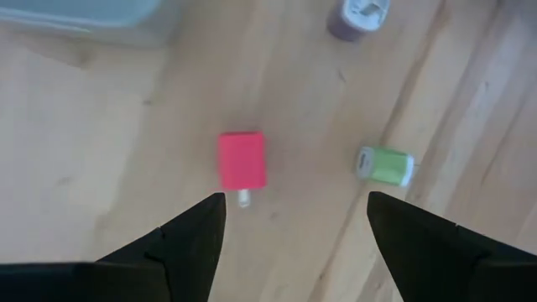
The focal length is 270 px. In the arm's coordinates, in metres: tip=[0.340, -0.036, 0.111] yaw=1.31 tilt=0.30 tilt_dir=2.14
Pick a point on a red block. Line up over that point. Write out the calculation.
Red block: pixel (241, 145)
Going straight down, the gripper lands at: (261, 166)
Offset right in the picture: about -0.014 m
Offset up in the picture: about 0.015 m
Picture right, in the arm's axes = (cos(yaw), sin(yaw)) = (cos(1.31), sin(1.31)) = (0.258, 0.966)
Picture up, in the arm's axes = (-sin(yaw), cos(yaw)) = (-0.966, 0.258)
Move = offset right * picture right + offset up * picture up = -0.014 * (0.258, 0.966) + 0.015 * (-0.966, 0.258) = (-0.018, -0.010) m
Target = tip + move = (0.340, -0.036) + (-0.018, -0.010) = (0.322, -0.046) m
Length of the move = sqrt((-0.018)^2 + (-0.010)^2) = 0.021 m
Lined up already (within 0.02 m)? 0.021 >= 0.02, so no
